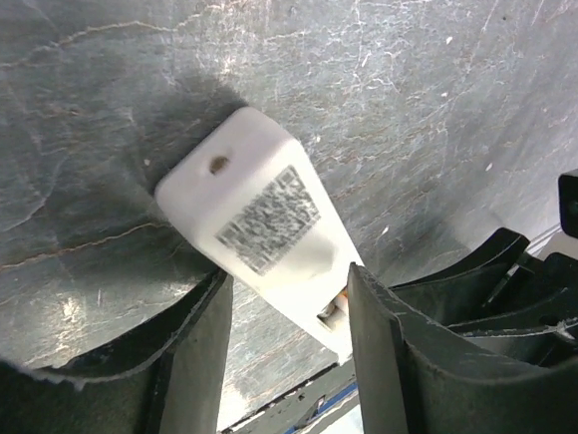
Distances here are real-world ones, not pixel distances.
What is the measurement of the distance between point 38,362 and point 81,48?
87 mm

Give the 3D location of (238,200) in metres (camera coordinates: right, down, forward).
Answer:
(-0.012, -0.004, 0.100)

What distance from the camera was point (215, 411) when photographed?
0.375ft

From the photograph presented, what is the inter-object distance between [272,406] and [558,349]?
16.4cm

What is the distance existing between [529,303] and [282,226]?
19.1 cm

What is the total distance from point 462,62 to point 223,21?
115mm

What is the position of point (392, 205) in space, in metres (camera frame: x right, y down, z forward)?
(0.049, -0.006, 0.205)

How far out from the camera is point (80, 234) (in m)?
0.10

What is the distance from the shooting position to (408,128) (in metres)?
0.17

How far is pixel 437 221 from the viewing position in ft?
0.87

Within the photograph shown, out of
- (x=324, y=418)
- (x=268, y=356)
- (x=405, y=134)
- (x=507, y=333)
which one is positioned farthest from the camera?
(x=324, y=418)

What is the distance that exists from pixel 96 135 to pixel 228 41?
3.6 centimetres

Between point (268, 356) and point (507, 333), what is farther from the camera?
point (268, 356)

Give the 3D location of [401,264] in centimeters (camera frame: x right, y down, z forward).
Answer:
(7.0, 3.0, 26.7)

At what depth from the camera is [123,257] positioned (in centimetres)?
11.5

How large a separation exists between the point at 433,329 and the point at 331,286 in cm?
7.1

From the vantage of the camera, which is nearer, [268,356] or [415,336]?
[415,336]

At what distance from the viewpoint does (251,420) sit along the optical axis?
0.26m

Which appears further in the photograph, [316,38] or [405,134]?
[405,134]

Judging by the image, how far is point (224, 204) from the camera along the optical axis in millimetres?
99

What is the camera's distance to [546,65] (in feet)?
0.75

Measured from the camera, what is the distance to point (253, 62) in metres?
0.10

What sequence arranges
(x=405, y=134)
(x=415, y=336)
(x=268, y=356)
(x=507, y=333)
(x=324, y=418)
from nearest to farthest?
(x=415, y=336), (x=405, y=134), (x=507, y=333), (x=268, y=356), (x=324, y=418)
